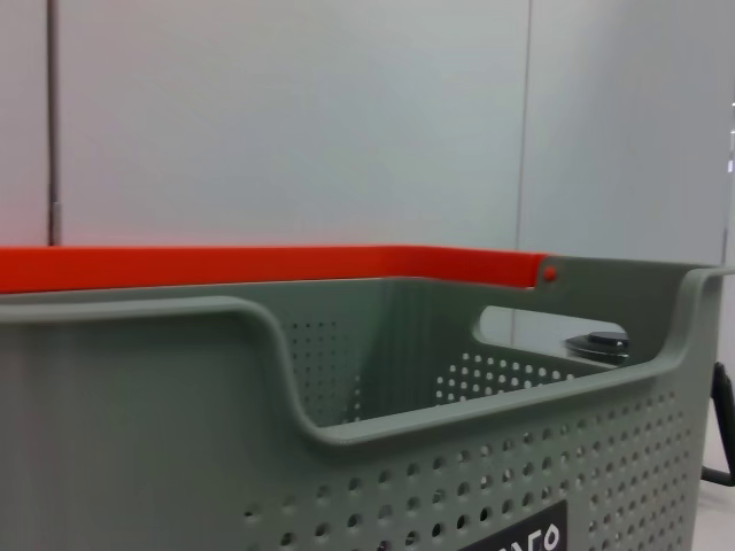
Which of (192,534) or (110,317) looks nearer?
(110,317)

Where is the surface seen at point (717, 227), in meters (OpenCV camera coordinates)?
(0.443, -0.065, 0.876)

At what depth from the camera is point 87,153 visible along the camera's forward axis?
0.397 metres

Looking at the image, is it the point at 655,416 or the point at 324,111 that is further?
the point at 324,111

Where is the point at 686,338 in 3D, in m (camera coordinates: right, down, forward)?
(0.133, 0.024, 0.289)

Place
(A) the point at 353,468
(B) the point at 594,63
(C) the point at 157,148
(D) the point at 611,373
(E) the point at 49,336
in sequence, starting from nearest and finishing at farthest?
(E) the point at 49,336
(A) the point at 353,468
(D) the point at 611,373
(C) the point at 157,148
(B) the point at 594,63

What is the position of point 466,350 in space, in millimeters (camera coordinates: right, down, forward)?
(74, 49, 486)

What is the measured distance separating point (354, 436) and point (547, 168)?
1.728 feet

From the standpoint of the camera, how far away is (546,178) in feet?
2.154

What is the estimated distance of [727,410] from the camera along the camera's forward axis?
0.525 m

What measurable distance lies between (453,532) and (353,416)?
294mm

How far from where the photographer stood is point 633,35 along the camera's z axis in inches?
28.30

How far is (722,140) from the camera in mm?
861

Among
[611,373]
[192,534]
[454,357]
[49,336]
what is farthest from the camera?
[454,357]

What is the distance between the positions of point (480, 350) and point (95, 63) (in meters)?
0.298

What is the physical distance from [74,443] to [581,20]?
64.4cm

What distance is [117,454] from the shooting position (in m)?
0.154

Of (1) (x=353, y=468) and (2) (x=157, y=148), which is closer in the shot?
(1) (x=353, y=468)

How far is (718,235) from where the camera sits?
34.59 inches

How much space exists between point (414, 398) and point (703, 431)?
213mm

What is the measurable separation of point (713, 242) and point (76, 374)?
0.883 m

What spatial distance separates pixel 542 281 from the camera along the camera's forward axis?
1.457 ft

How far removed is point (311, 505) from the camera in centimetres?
18.4
